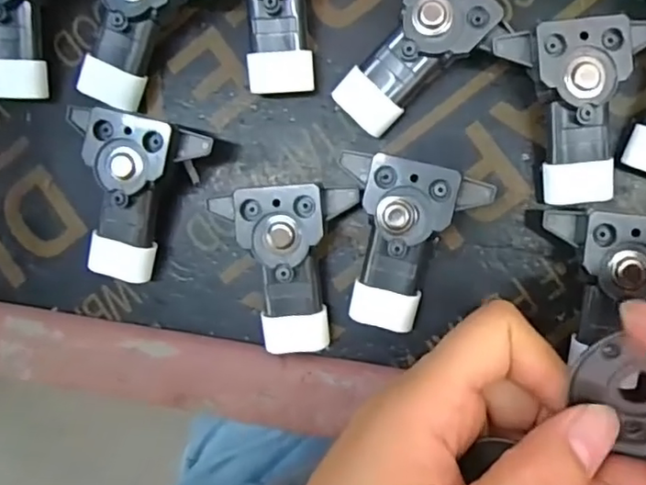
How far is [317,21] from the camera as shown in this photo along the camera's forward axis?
0.234 meters

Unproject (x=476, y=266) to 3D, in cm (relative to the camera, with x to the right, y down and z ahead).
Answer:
(6.2, 0.9, 23.1)

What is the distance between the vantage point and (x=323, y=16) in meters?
0.234

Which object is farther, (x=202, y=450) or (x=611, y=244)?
(x=202, y=450)

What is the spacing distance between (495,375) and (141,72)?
177 millimetres

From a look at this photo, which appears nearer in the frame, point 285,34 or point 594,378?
point 594,378

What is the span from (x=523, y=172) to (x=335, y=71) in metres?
0.085

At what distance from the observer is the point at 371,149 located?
235 millimetres

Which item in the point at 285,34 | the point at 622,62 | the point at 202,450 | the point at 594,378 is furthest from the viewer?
the point at 202,450

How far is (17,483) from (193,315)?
122.8 cm

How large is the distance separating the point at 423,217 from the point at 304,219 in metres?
0.044

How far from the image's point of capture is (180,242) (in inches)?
9.85

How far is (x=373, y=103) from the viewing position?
0.721 ft

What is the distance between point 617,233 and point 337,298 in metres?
0.109

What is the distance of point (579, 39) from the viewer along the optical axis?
0.632ft

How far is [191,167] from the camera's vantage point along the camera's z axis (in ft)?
0.804

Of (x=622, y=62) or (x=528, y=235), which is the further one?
(x=528, y=235)

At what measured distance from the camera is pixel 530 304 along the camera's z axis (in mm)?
228

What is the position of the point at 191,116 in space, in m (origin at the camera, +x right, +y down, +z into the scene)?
(-0.054, -0.053, 0.243)

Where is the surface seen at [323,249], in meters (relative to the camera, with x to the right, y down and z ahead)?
(0.001, 0.002, 0.241)

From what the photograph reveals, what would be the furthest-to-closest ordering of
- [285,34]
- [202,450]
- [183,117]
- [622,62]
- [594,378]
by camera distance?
[202,450] → [183,117] → [285,34] → [622,62] → [594,378]

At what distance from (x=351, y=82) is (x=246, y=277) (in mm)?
90

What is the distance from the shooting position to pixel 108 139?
8.87 inches
